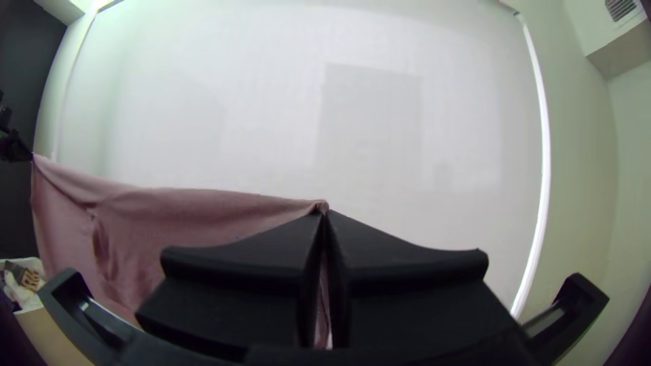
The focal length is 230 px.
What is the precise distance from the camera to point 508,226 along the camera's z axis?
464 mm

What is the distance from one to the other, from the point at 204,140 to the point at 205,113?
0.066 meters

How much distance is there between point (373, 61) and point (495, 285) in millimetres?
700

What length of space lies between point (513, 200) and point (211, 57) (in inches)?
34.98

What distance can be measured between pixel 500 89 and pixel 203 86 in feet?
2.667

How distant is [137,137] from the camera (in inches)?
19.46

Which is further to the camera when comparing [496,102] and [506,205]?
[496,102]

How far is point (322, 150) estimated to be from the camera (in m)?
0.497

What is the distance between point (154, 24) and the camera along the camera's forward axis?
525 mm

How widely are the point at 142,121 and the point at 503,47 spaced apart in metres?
1.119

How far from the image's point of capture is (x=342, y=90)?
0.511m

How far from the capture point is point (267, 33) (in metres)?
0.522

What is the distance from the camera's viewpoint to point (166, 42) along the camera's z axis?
20.37 inches

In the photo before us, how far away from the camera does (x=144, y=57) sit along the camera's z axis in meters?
0.513

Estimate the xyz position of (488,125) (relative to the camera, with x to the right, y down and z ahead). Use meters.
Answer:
(0.433, -0.081, 0.509)

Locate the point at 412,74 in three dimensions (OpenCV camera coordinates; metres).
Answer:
(0.212, -0.199, 0.519)

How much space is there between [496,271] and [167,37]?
116.7 cm

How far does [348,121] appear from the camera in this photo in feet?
1.656

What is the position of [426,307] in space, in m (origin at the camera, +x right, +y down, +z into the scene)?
(0.019, 0.028, 0.034)
